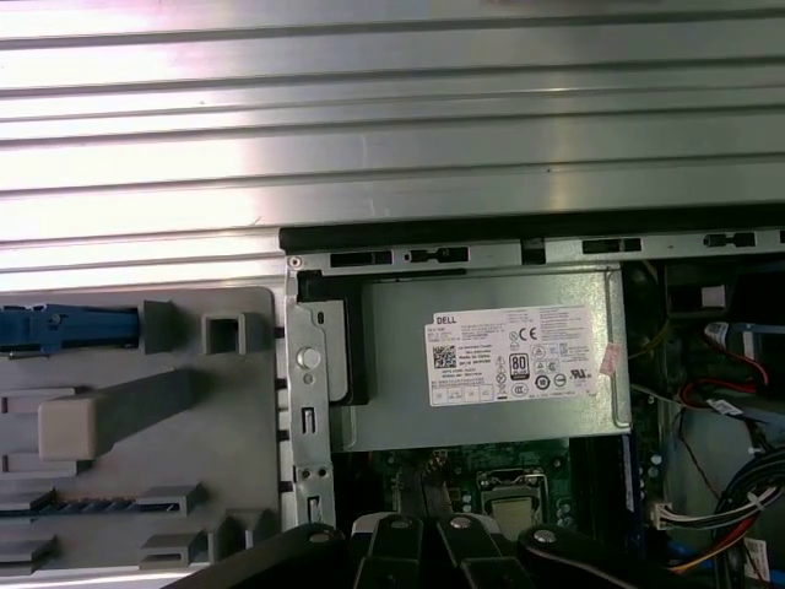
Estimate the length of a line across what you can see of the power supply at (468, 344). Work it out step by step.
Physical size ~ 13.7 cm
Edges: (324, 354), (623, 334)
Apparent size = sqrt((623 - 324)**2 + (354 - 334)**2) = 300 px
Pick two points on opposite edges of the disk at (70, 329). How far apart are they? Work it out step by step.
Physical size ~ 2.3 cm
Edges: (70, 306), (70, 349)
Apparent size = 349 - 306 = 43 px
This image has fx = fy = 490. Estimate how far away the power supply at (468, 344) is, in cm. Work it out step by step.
Depth = focal length * physical size / apparent size = 490 * 13.7 / 300 = 22.4 cm
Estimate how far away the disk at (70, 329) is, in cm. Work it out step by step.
Depth = focal length * physical size / apparent size = 490 * 2.3 / 43 = 26.2 cm
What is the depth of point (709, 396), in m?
0.307
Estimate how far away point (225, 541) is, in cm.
33.8
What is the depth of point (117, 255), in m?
0.377
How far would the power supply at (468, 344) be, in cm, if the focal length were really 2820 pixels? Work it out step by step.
Depth = focal length * physical size / apparent size = 2820 * 13.7 / 300 = 128.8 cm
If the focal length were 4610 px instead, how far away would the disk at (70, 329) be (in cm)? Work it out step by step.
Depth = focal length * physical size / apparent size = 4610 * 2.3 / 43 = 246.6 cm
